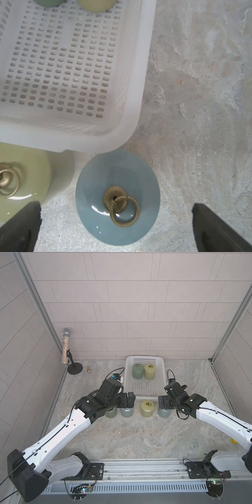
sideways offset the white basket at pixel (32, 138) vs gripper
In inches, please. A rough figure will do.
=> Left: 3 inches.
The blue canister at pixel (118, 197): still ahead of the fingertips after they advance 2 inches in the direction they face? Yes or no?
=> No.
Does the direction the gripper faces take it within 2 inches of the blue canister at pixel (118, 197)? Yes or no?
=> Yes.
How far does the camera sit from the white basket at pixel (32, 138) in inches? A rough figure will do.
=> 6 inches.
